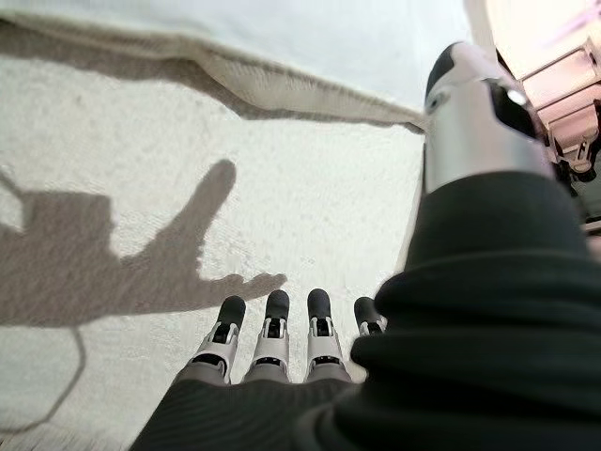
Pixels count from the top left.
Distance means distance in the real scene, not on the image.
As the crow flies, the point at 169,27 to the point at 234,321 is 6 inches.
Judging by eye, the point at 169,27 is 6 inches from the camera.
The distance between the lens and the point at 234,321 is 5 inches.
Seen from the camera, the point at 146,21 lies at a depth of 5 inches.
